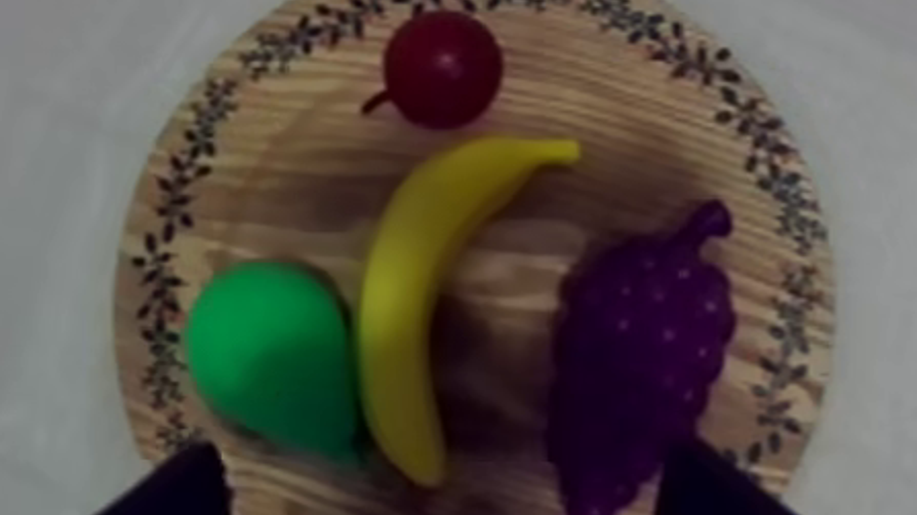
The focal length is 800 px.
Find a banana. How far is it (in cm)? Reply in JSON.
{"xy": [458, 187], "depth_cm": 30.0}
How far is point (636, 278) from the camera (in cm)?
27.6
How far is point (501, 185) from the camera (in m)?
0.307
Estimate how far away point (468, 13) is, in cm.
32.7
